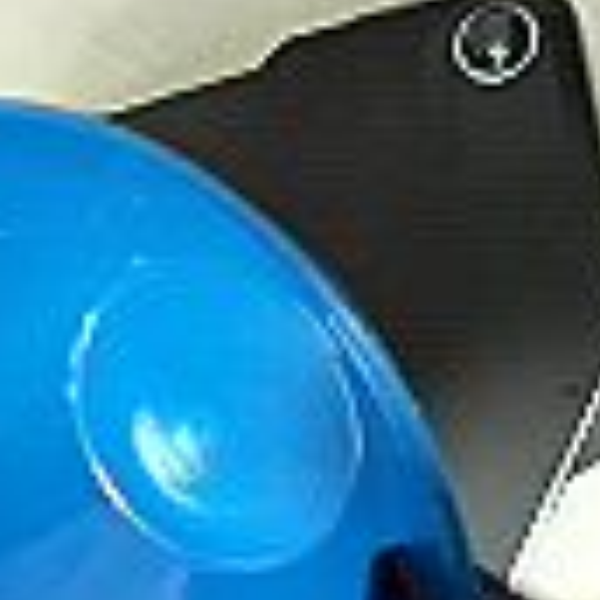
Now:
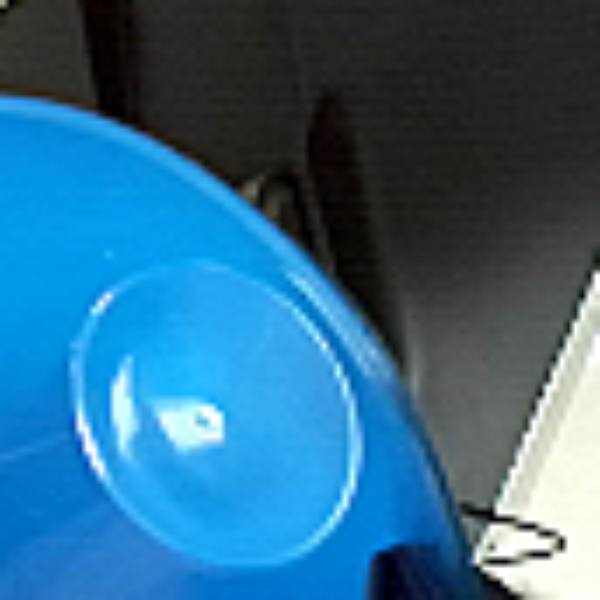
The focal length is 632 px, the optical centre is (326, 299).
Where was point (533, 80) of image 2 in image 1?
[496, 297]
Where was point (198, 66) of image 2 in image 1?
hidden
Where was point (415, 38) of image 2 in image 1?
[386, 239]
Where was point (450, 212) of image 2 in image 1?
hidden
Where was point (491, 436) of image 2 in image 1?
out of view
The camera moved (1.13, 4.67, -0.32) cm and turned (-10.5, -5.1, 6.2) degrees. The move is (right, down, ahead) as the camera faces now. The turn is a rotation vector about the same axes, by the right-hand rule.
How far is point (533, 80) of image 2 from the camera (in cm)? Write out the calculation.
Match in image 1: (496, 297)
Lens distortion: small
With the camera's turn undone = (496, 297) rotated by (10.5, 5.1, -6.2) degrees = (555, 156)
Shift in y = 156 - 80 = 76 px
Pixels from centre = 156 - 299 = -143 px
Depth = (focal length * move down - pixels from centre * move ahead) / shift = (632 * 4.67 - (-143) * (-0.32)) / 76 = (2951.44 - 45.76) / 76 = 2905.68 / 76 = 38.2 cm
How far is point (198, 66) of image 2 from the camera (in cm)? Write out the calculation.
Match in image 1: hidden, so can't triangulate
Estimated depth: about 52.0 cm
